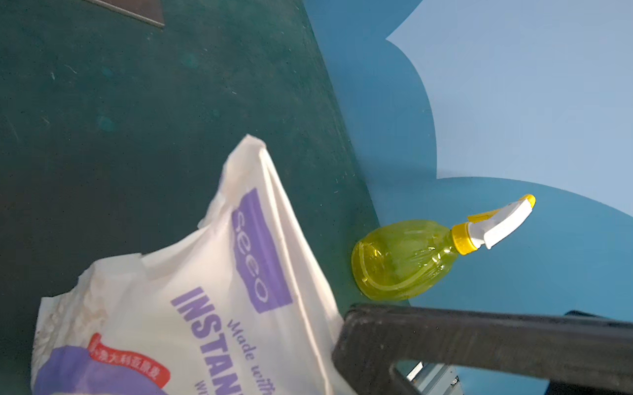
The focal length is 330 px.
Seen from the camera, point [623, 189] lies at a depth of 15 inches.
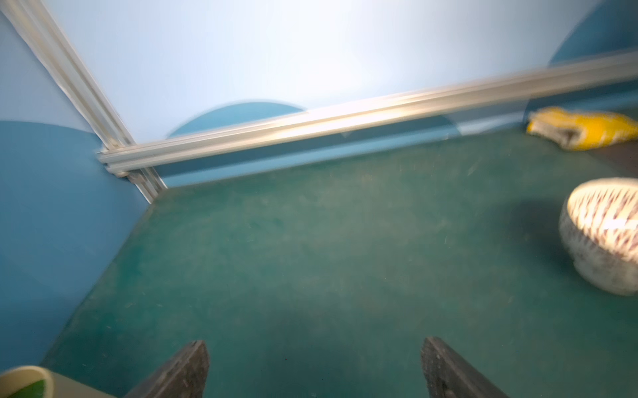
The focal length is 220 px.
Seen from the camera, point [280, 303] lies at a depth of 9 inches.
